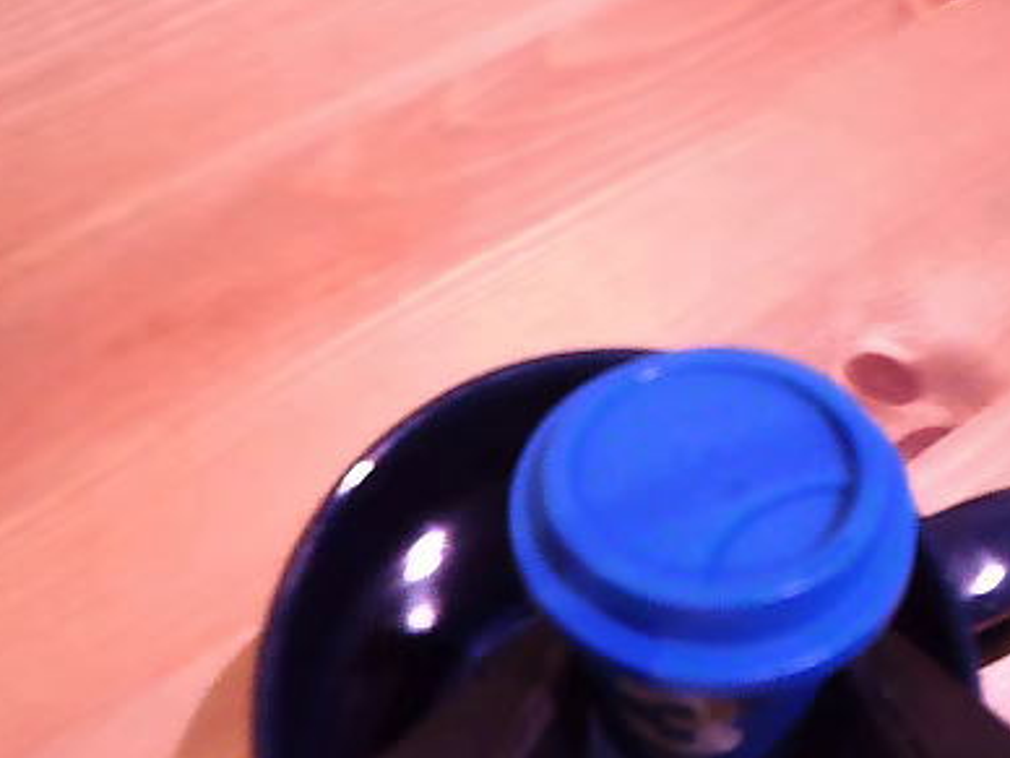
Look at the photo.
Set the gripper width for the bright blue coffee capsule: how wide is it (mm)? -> around 30 mm
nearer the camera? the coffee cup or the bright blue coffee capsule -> the bright blue coffee capsule
